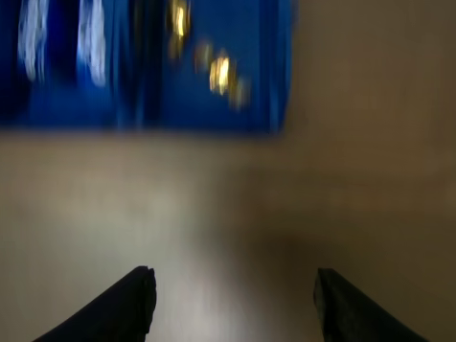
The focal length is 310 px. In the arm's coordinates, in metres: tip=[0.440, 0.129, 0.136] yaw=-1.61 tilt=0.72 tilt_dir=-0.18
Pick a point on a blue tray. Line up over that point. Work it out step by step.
Blue tray: pixel (184, 107)
Where the gripper would land: (231, 230)
Error right in the picture ≈ -0.040 m
Error up in the picture ≈ 0.099 m
Picture right, in the arm's axes = (cos(yaw), sin(yaw)) = (cos(-1.61), sin(-1.61)) = (-0.039, -0.999)
Picture up, in the arm's axes = (-sin(yaw), cos(yaw)) = (0.999, -0.039)
Move = error right * picture right + error up * picture up = -0.040 * (-0.039, -0.999) + 0.099 * (0.999, -0.039) = (0.100, 0.036) m
New position = tip + move = (0.440, 0.129) + (0.100, 0.036) = (0.540, 0.165) m
Distance to move = sqrt(0.100^2 + 0.036^2) = 0.106 m
Lined up before moving (within 0.02 m)? 0.106 >= 0.02, so no
